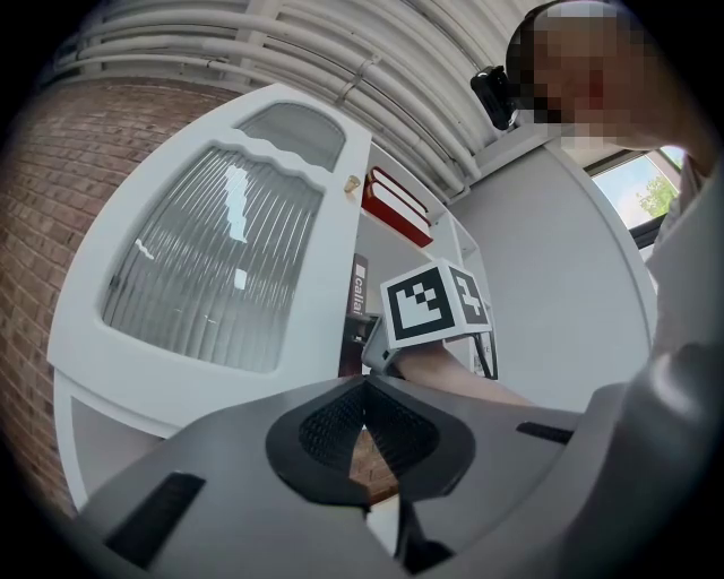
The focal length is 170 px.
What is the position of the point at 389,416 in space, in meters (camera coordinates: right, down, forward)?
(0.015, 0.069, 0.079)

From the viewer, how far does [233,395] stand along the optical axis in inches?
4.23

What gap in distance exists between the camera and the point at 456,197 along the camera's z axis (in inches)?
44.29

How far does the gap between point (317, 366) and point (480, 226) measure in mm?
1405

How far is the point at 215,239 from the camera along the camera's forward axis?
0.440ft

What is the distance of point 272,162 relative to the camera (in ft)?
0.606

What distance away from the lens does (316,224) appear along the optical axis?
0.649ft

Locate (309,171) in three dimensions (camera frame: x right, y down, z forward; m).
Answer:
(-0.077, -0.171, 0.213)

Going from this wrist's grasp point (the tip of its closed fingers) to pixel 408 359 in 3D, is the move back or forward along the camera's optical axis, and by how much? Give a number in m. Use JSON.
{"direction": "forward", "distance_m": 0.040}

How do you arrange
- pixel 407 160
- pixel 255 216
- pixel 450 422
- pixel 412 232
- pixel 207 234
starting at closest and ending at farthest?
pixel 450 422 → pixel 207 234 → pixel 255 216 → pixel 412 232 → pixel 407 160

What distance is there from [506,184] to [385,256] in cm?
138.4

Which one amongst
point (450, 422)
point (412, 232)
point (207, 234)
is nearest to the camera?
point (450, 422)

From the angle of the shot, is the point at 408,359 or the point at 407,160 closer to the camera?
the point at 408,359

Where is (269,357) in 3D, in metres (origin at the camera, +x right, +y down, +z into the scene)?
(-0.082, 0.062, 0.136)

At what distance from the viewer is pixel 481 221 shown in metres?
1.074

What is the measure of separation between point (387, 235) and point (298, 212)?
183 millimetres

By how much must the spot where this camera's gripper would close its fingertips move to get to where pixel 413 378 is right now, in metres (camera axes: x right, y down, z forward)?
(0.040, 0.030, 0.035)

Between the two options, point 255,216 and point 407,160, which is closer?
point 255,216

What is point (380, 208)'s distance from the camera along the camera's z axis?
281 mm

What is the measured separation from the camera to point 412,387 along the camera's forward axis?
90 mm

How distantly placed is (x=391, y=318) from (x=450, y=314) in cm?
5.0

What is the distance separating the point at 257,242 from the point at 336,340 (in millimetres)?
133

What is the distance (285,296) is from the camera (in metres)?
0.160

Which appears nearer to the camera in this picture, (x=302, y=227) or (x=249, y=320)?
(x=249, y=320)

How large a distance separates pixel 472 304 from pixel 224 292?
8.60 inches

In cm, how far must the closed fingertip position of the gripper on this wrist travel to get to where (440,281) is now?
8.3

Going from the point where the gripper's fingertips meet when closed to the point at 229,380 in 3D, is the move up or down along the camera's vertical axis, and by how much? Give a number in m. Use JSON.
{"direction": "down", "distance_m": 0.022}
